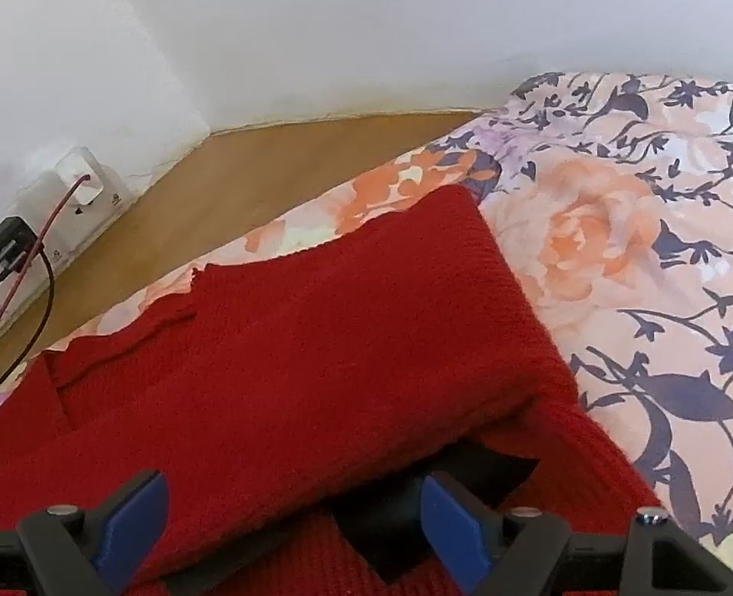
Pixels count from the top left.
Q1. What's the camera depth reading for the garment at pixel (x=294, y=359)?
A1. 26.7 centimetres

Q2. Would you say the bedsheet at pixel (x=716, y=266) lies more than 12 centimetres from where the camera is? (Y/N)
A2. Y

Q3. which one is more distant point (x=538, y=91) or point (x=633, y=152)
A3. point (x=538, y=91)

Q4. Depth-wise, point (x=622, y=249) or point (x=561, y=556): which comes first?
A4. point (x=561, y=556)

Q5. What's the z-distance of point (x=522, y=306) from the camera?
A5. 23.9 centimetres

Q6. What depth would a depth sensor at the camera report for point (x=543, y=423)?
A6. 20.1 centimetres

